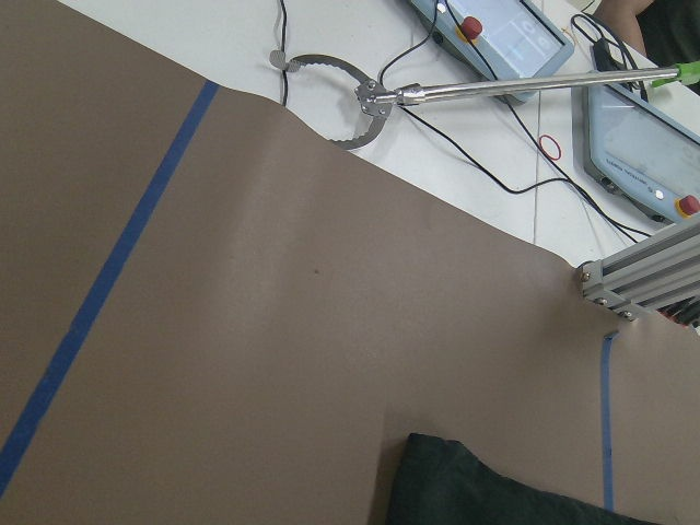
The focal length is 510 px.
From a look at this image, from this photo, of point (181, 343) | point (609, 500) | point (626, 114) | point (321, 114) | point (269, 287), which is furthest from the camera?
point (626, 114)

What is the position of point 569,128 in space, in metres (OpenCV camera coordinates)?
(0.336, -0.210, 0.781)

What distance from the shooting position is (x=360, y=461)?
32.3 cm

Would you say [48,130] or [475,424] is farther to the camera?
[475,424]

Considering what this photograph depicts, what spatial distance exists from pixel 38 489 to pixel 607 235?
2.328ft

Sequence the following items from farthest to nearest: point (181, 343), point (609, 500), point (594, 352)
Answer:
point (594, 352) > point (609, 500) > point (181, 343)

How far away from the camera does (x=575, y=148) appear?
2.514 ft

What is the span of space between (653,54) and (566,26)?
48.7 centimetres

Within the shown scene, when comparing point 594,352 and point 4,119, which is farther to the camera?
point 594,352

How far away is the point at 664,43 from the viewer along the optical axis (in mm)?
1216

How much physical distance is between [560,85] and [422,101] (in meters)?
0.24

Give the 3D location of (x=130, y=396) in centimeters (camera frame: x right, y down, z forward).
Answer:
(-12.1, 7.2, 28.0)

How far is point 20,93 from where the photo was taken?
319 mm

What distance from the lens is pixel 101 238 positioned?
306mm

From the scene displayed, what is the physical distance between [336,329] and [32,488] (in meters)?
0.19

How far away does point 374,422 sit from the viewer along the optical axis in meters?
0.34

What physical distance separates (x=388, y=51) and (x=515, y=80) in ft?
0.56

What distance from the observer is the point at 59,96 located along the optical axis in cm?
33.0

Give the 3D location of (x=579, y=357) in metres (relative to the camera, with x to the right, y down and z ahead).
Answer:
(0.199, 0.080, 0.443)

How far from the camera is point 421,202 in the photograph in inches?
17.04

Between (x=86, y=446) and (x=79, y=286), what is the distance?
8.9 cm

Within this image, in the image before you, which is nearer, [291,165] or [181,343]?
[181,343]

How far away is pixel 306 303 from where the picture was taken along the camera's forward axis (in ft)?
1.15
